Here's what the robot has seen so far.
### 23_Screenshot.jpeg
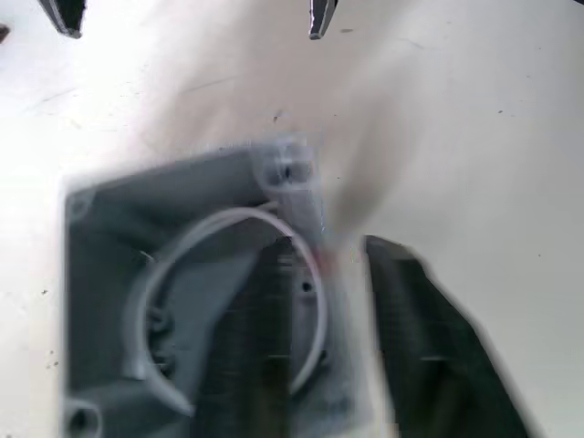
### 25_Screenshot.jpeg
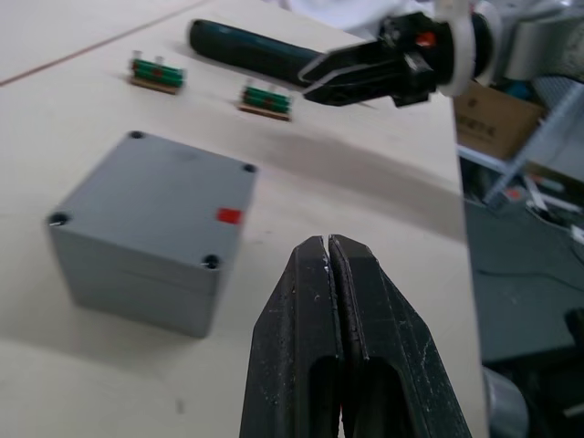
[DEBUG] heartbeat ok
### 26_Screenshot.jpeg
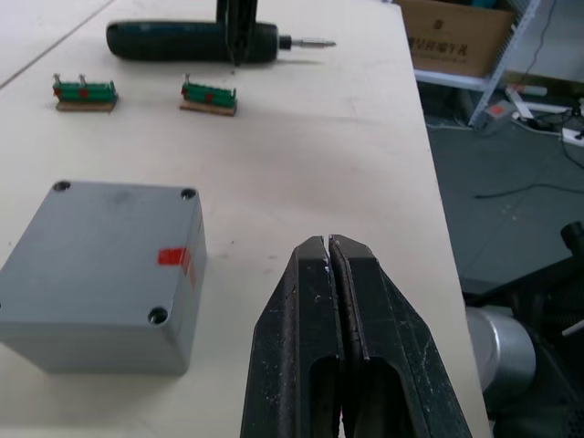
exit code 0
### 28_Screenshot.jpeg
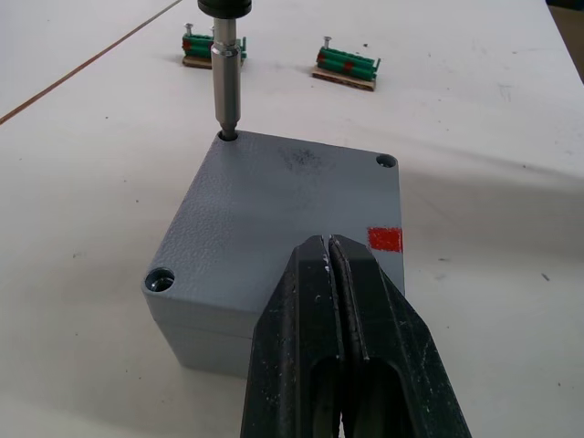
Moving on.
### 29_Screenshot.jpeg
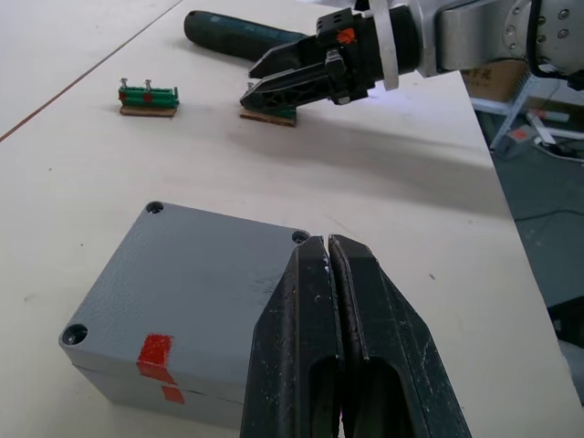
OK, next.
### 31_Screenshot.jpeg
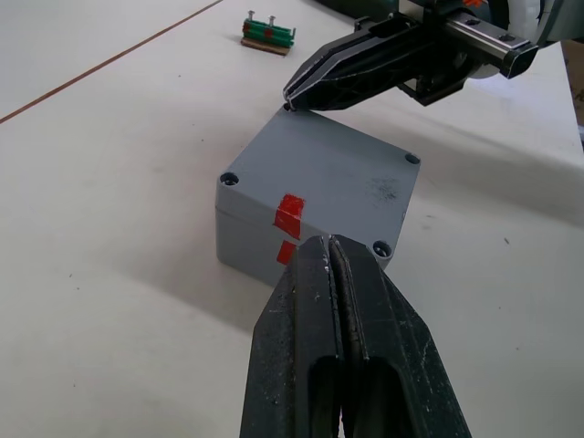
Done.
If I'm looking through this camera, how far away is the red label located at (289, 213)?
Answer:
Roughly 13.9 cm.
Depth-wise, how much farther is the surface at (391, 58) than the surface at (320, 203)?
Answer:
Around 2.8 cm deeper.
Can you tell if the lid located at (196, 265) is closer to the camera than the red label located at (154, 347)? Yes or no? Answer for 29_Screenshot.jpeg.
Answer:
no
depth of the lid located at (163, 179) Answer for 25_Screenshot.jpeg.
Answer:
I'd estimate 17.0 cm.
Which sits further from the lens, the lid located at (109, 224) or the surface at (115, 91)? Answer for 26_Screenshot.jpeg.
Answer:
The surface at (115, 91) is further.
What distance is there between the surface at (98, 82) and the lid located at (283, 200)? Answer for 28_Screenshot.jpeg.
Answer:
Roughly 20.0 cm in a straight line.
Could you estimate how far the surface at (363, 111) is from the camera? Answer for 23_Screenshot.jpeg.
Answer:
Estimated at 14.3 cm.
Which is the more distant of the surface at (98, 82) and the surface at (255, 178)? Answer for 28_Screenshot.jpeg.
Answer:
My answer is the surface at (98, 82).
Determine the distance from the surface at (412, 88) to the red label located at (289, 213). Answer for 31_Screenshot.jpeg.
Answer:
It comes to 11.5 cm.
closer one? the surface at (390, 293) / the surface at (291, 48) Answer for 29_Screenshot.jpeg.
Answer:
The surface at (390, 293) is nearer.
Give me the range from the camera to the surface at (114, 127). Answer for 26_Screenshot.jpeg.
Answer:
I'd estimate 29.1 cm.
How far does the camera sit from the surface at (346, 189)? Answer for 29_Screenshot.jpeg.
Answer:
It's about 26.6 cm away.
